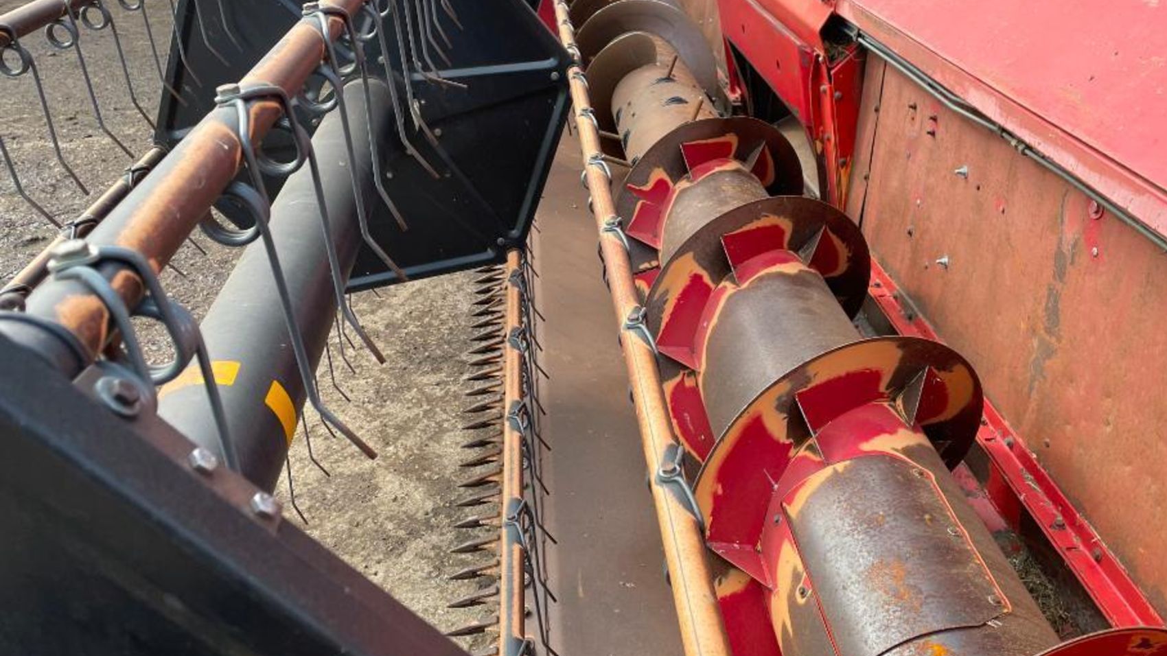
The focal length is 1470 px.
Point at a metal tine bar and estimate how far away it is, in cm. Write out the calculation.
Position in the image: (281, 284)
Edge pixels: (223, 97), (371, 458)
Size in the image = sqrt((371 - 223)**2 + (458 - 97)**2) = 390 px
True size ~ 33.7 cm
Distance from the camera = focal length * true size / size in the image = 1470 * 33.7 / 390 = 127.0 cm
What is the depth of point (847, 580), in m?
1.630
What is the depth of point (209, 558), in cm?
98.4
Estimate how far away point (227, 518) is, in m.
0.994
